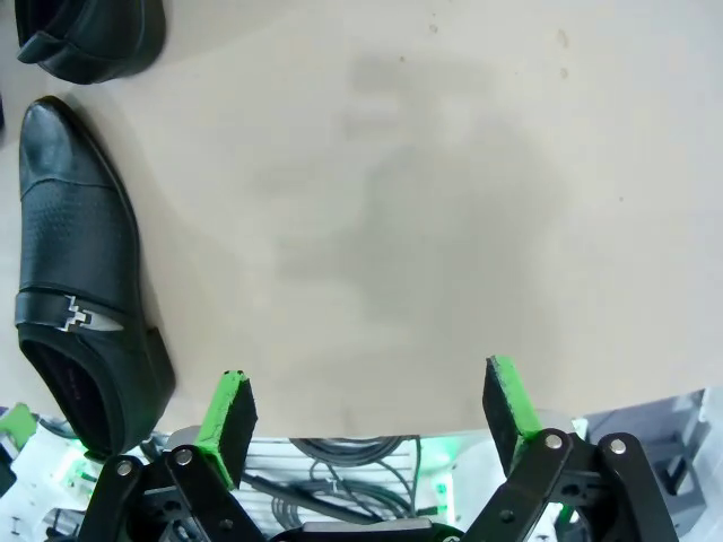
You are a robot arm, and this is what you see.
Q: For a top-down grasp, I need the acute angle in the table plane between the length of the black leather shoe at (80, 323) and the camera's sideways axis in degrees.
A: 79 degrees
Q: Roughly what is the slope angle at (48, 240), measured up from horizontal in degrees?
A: 34 degrees
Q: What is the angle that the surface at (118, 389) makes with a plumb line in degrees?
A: 12 degrees
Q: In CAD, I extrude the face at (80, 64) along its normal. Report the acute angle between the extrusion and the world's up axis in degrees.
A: 75 degrees
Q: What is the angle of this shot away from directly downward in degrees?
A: 23 degrees
